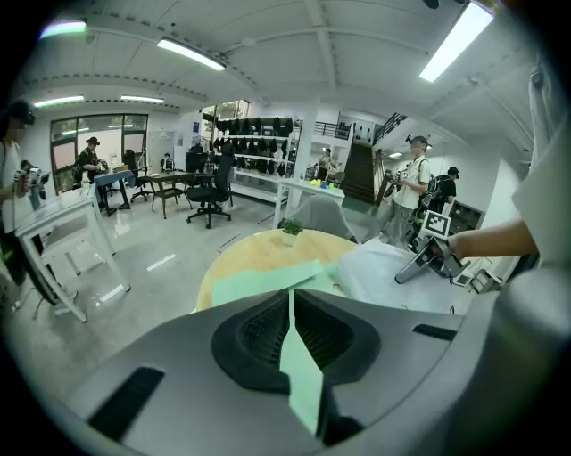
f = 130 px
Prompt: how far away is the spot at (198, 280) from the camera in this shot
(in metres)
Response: 1.036 m

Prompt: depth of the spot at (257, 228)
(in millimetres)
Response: 2010 mm

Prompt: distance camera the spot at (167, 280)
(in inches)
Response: 36.7 in

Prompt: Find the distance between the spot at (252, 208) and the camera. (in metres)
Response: 2.647 m

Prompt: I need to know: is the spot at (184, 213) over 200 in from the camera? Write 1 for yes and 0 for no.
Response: 0

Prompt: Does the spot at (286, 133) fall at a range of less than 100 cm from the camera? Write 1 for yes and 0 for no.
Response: 0

